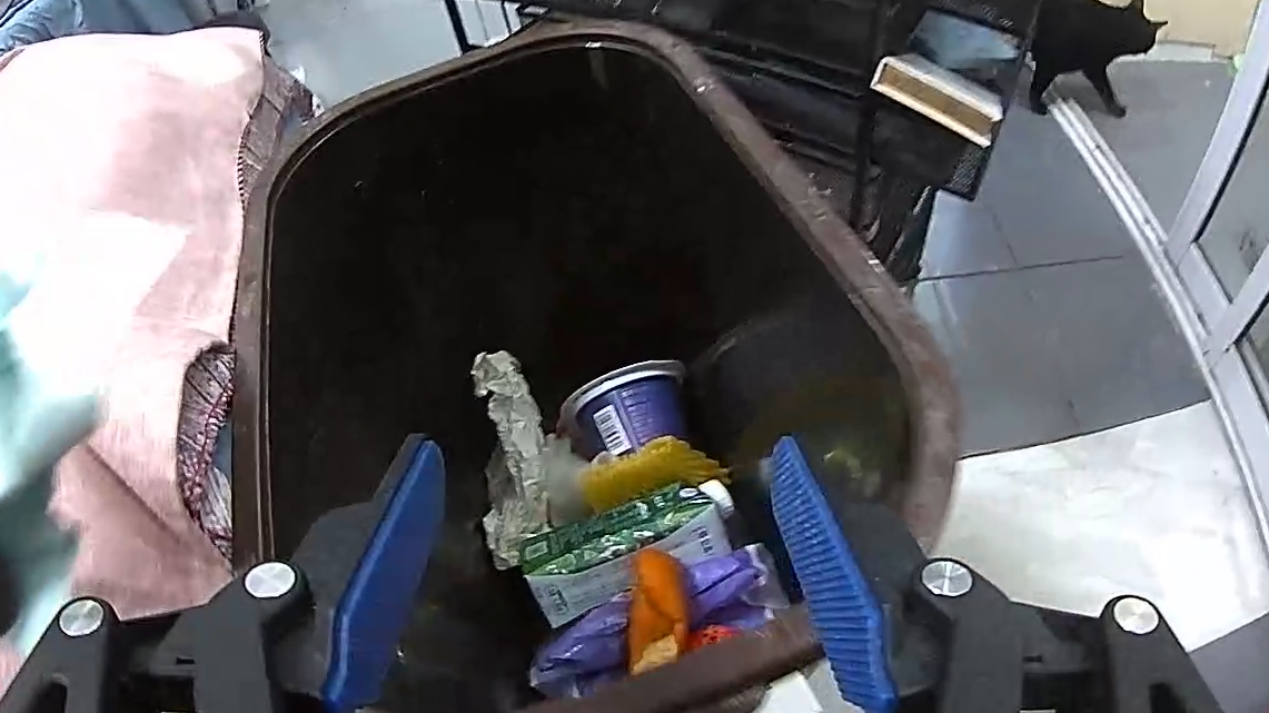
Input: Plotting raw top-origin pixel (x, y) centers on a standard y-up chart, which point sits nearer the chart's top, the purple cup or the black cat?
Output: the purple cup
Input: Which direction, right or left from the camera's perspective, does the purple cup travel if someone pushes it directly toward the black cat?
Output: right
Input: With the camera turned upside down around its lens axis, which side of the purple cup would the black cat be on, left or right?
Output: left
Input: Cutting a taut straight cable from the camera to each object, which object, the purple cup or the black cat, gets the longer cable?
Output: the black cat
